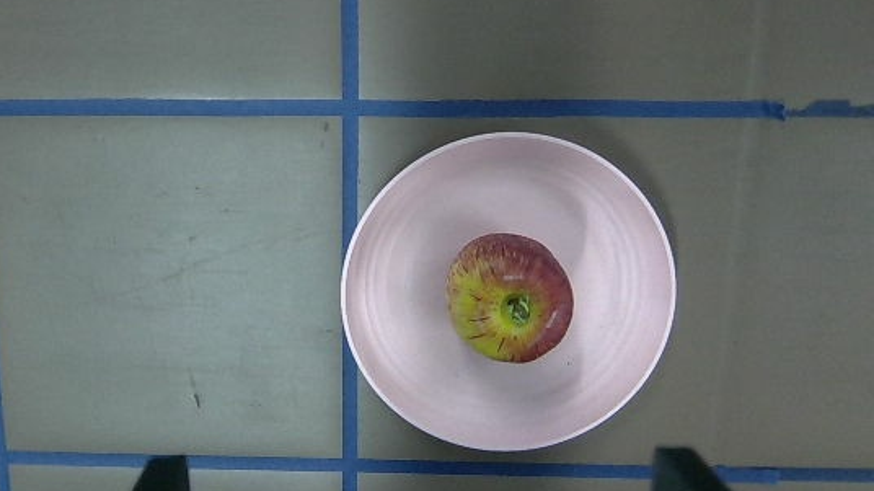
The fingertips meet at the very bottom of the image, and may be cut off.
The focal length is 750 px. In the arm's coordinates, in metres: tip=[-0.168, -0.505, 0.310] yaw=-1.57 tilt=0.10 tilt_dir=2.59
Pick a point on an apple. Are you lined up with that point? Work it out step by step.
Apple: at (511, 300)
Spot straight below the gripper: (402, 201)
Error right in the image ≈ 0.058 m
Error up in the image ≈ -0.044 m
Image right, in the arm's axes = (cos(yaw), sin(yaw)) = (cos(-1.57), sin(-1.57)) = (0.001, -1.000)
Image up, in the arm's axes = (-sin(yaw), cos(yaw)) = (1.000, 0.001)
Move = error right × image right + error up × image up = 0.058 × (0.001, -1.000) + (-0.044) × (1.000, 0.001) = (-0.044, -0.058) m
Goal = tip + move = (-0.168, -0.505) + (-0.044, -0.058) = (-0.212, -0.563) m
Distance to move = √((-0.044)² + (-0.058)²) = 0.073 m
Lined up (within 0.02 m)? 0.073 ≥ 0.02, so no
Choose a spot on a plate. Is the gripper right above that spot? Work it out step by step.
Plate: at (401, 346)
Spot straight below the gripper: (402, 201)
Error right in the image ≈ 0.000 m
Error up in the image ≈ -0.097 m
Image right, in the arm's axes = (cos(yaw), sin(yaw)) = (cos(-1.57), sin(-1.57)) = (0.001, -1.000)
Image up, in the arm's axes = (-sin(yaw), cos(yaw)) = (1.000, 0.001)
Move = error right × image right + error up × image up = 0.000 × (0.001, -1.000) + (-0.097) × (1.000, 0.001) = (-0.097, 0.000) m
Goal = tip + move = (-0.168, -0.505) + (-0.097, 0.000) = (-0.265, -0.505) m
Distance to move = √((-0.097)² + 0.000²) = 0.097 m
Lined up (within 0.02 m)? 0.097 ≥ 0.02, so no
